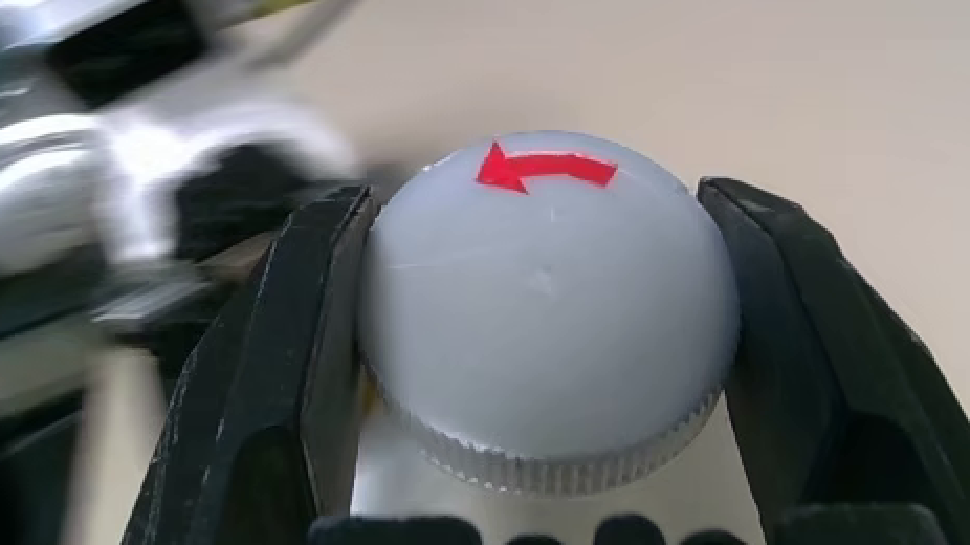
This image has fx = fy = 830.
gripper aperture needed for the cap? In cm, please. Number only. Answer: 4.8
